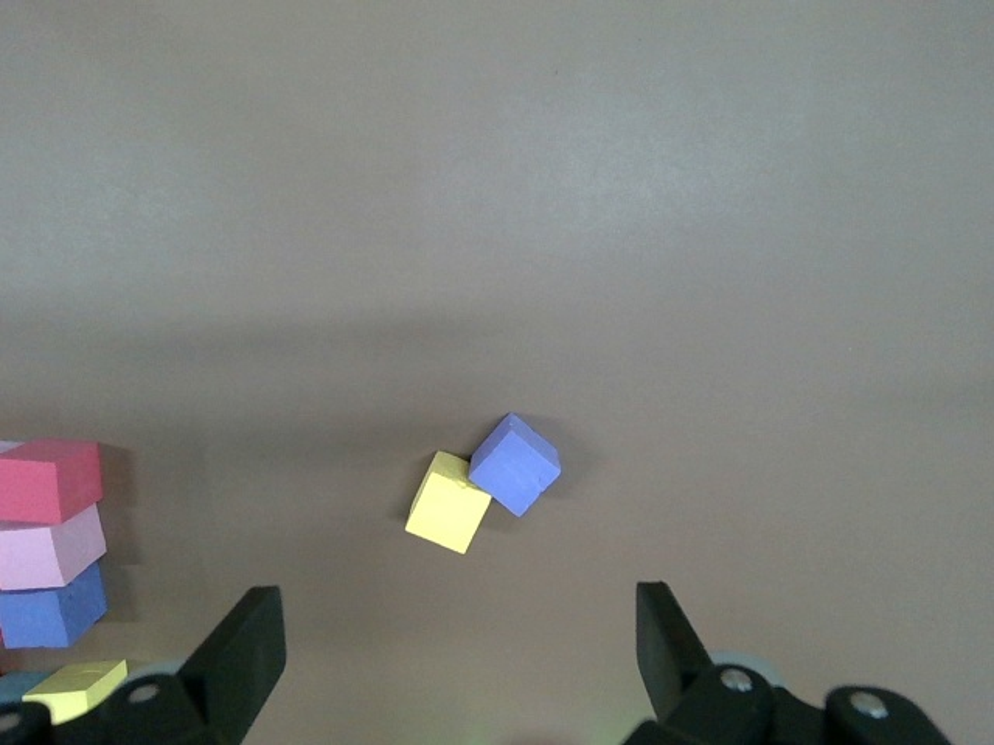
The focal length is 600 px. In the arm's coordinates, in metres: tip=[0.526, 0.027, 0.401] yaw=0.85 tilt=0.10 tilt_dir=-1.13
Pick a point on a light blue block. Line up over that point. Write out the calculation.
Light blue block: at (516, 464)
Spot straight below the gripper: (502, 348)
Gap right in the image ≈ 0.012 m
Gap up in the image ≈ -0.094 m
Image right, in the arm's axes = (cos(yaw), sin(yaw)) = (cos(0.85), sin(0.85)) = (0.660, 0.751)
Image up, in the arm's axes = (-sin(yaw), cos(yaw)) = (-0.751, 0.660)
Move = gap right * image right + gap up * image up = 0.012 * (0.660, 0.751) + (-0.094) * (-0.751, 0.660) = (0.079, -0.053) m
Target = tip + move = (0.526, 0.027) + (0.079, -0.053) = (0.605, -0.026) m
Distance to move = sqrt(0.079^2 + (-0.053)^2) = 0.095 m
Lined up to begin with (within 0.02 m)? 0.095 >= 0.02, so no
